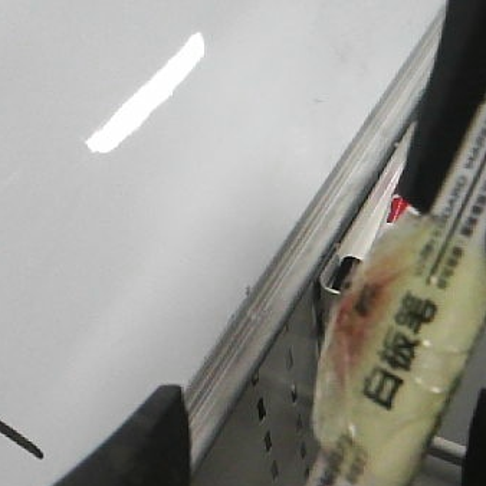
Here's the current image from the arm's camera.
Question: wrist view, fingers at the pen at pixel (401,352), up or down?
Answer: up

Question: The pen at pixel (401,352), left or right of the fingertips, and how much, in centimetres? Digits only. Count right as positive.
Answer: 1.2

